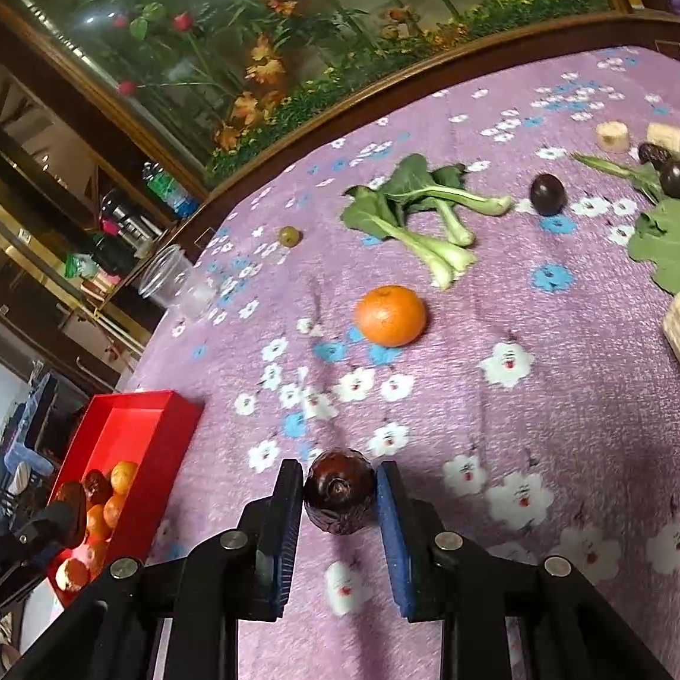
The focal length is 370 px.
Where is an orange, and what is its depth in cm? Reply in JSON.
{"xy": [391, 312], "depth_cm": 18.5}
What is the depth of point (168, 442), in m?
0.273
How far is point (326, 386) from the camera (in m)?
0.223
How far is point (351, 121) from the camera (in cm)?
100.4
